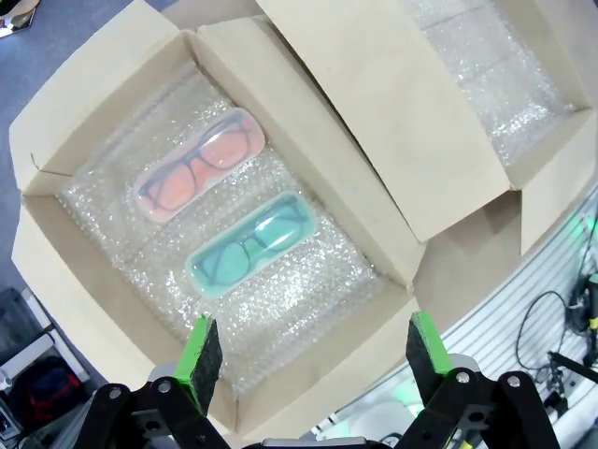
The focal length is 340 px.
Ranking the spot at pixel (495, 374) and the spot at pixel (141, 49) by distance from the camera, which comes out farther?
(A) the spot at pixel (141, 49)
(B) the spot at pixel (495, 374)
(B)
Quick one: depth of the spot at pixel (379, 212)?
(A) 83 mm
(B) 711 mm
(C) 348 mm
(D) 170 mm
(C)
Is the distance from the camera to the spot at pixel (554, 108) greater than the distance to the spot at pixel (62, 202)?
(A) No
(B) Yes
(B)
How far are the spot at pixel (554, 108) and the spot at pixel (495, 374) from each other?
(A) 584 mm
(B) 208 mm
(C) 348 mm
(D) 979 mm
(A)
How far does the spot at pixel (282, 398) lie from the point of view of this shot?
(A) 333 mm
(B) 152 mm
(C) 225 mm
(A)
Compute the norm of the vector from the spot at pixel (282, 398) to the spot at pixel (62, 202).
(A) 173 mm
(B) 349 mm
(C) 86 mm
(B)
How far are the spot at pixel (379, 212) and the spot at pixel (549, 233) from each other?
(A) 181 mm
(B) 362 mm
(B)
I want to know how far the spot at pixel (549, 233) is from the camera.
(A) 1462 mm
(B) 825 mm
(C) 465 mm
(C)
